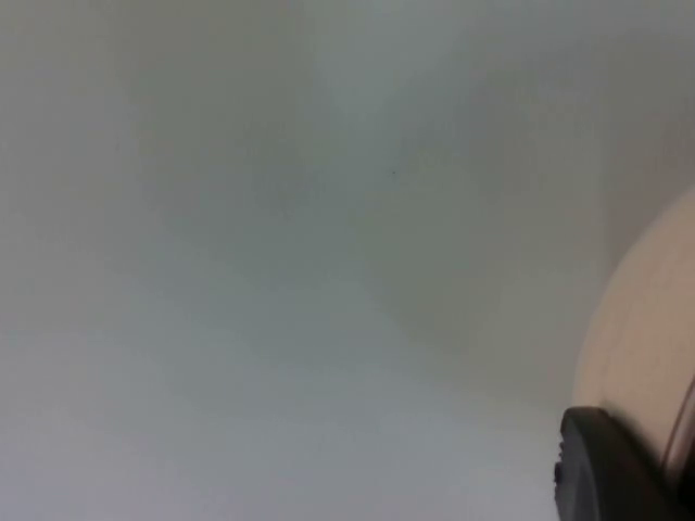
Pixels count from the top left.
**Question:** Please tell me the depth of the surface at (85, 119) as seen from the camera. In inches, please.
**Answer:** The camera is 8.2 in from the surface at (85, 119).

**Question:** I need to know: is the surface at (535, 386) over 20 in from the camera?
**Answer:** no

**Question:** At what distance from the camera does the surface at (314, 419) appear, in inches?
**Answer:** Somewhere near 8.8 in.

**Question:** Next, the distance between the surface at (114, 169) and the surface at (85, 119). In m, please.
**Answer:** roughly 0.017 m

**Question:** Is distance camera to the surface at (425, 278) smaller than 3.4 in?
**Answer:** no

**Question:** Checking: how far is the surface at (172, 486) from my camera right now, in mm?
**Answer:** 226 mm from the camera.

